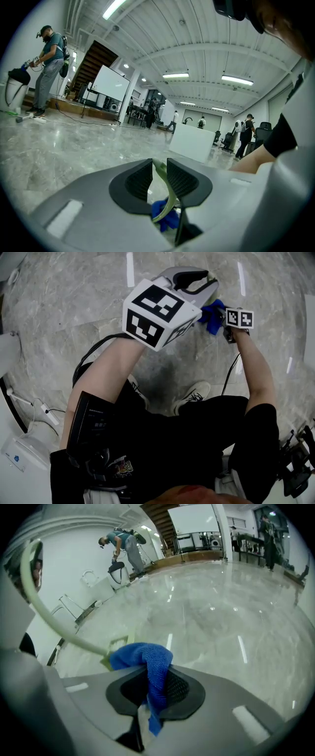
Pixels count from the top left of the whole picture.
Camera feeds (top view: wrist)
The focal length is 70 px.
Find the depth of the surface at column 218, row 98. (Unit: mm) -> 3549 millimetres
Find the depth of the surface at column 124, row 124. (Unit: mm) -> 2628 millimetres
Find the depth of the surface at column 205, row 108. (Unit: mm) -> 5090 millimetres
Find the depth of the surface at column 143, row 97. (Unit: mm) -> 5827 millimetres
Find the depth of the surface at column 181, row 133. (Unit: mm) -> 1312 millimetres
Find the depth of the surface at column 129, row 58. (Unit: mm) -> 2321 millimetres
